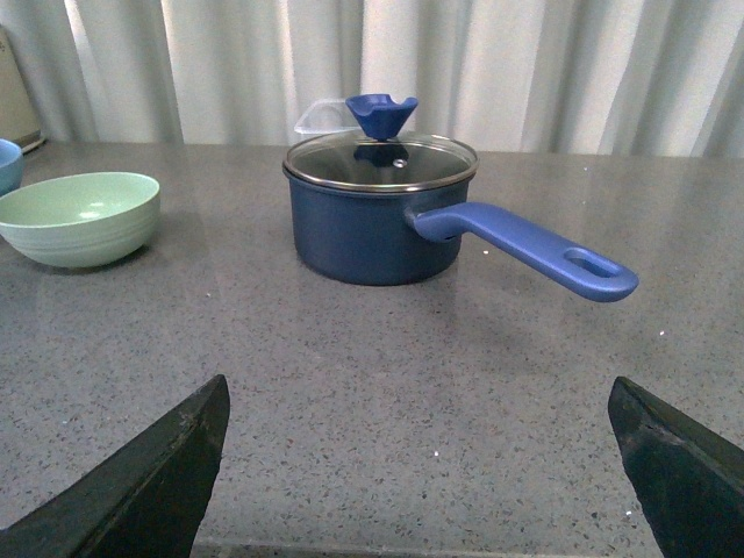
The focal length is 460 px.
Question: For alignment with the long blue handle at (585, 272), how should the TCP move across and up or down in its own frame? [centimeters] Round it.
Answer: 10 centimetres to the right / 4 centimetres down

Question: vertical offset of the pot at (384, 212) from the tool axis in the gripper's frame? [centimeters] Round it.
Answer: 6 centimetres down

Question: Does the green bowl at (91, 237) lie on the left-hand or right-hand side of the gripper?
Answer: left

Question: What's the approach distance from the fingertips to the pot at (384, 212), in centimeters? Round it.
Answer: 26 centimetres

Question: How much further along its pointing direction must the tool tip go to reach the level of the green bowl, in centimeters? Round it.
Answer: 27 centimetres

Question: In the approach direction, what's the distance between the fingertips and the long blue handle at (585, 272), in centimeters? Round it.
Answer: 12 centimetres

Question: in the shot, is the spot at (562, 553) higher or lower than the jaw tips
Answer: lower

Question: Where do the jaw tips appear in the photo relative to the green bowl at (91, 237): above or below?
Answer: below

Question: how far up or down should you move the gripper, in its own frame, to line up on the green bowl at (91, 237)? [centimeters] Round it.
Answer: 9 centimetres down

